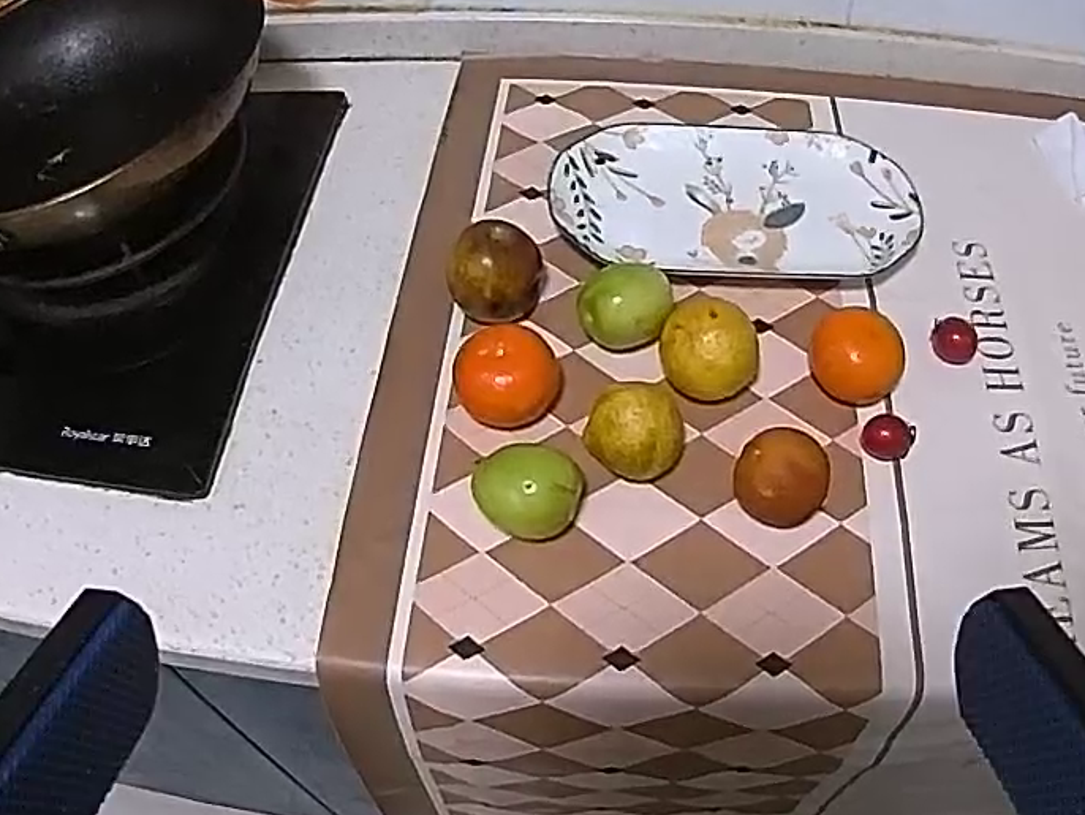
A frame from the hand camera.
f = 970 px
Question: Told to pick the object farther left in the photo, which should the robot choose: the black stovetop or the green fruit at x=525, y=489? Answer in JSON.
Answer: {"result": "the black stovetop"}

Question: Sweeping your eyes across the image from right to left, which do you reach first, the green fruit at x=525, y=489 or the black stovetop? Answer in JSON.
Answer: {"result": "the green fruit"}

